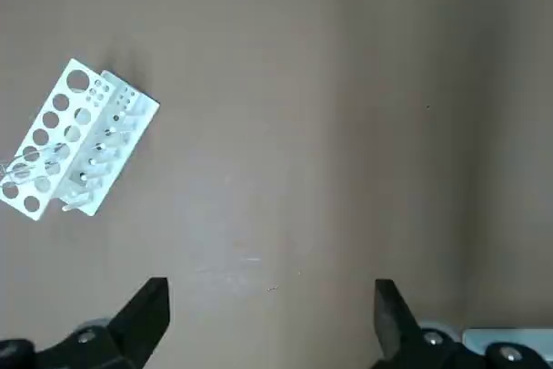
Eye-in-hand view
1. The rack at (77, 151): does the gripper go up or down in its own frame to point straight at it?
up
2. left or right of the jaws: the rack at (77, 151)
left
